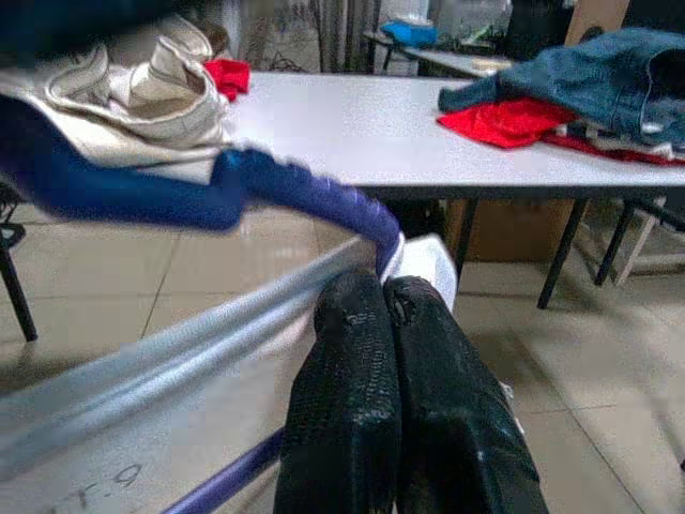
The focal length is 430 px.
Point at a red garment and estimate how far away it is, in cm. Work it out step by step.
Position in the image: (229, 74)
Endpoints: (223, 59), (242, 93)
Size in pixels = √((242 − 223)² + (93 − 59)²) = 39 px
Physical size ≈ 6.0 cm
Depth = focal length × physical size ÷ size in pixels = 430 × 6.0 ÷ 39 = 66.2 cm
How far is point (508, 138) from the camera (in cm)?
60.9
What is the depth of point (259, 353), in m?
0.096
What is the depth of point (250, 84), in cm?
77.9
